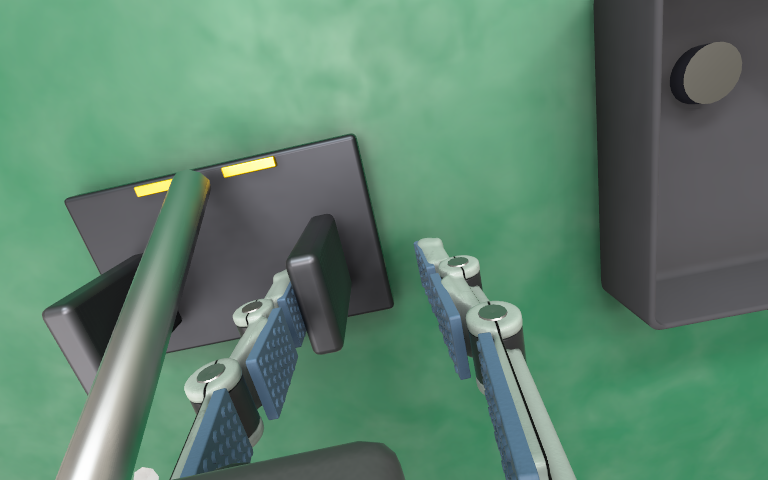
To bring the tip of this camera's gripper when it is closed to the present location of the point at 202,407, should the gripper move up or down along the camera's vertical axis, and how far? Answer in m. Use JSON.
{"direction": "down", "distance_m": 0.020}

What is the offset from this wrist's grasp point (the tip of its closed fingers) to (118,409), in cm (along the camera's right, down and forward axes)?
(-6.9, 2.6, -5.7)

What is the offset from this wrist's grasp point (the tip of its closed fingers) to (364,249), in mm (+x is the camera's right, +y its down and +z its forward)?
(-2, -19, 57)

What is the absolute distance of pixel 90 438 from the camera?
106mm

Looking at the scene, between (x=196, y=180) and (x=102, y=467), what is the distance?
0.123m

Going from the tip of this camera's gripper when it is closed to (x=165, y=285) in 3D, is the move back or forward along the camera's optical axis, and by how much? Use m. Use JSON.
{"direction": "back", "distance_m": 0.026}

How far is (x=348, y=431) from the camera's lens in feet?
0.952

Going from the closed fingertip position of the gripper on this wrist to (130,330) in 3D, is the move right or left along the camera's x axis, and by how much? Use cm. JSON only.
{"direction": "left", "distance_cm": 7.6}

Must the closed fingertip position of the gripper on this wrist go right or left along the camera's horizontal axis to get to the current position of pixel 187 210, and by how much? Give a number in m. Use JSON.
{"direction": "left", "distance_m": 0.078}

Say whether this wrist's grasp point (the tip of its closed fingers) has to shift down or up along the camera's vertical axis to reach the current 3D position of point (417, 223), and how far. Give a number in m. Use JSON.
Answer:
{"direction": "up", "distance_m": 0.035}

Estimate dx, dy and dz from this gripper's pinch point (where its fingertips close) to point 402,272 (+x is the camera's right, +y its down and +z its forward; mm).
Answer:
(22, -3, 77)

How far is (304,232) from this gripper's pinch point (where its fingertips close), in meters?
0.047

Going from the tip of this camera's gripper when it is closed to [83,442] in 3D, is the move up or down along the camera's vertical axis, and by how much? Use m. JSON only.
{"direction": "down", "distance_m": 0.032}

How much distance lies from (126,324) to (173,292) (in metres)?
0.019

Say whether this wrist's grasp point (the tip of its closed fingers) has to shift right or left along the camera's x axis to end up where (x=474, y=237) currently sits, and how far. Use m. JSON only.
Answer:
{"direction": "right", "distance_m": 0.067}

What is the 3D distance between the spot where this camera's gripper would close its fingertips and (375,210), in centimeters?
7.7

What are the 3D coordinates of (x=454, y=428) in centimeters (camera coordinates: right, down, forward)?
(5.4, 14.4, 29.1)

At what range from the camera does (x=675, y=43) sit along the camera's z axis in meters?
0.203

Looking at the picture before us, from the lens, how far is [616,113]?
7.74 inches
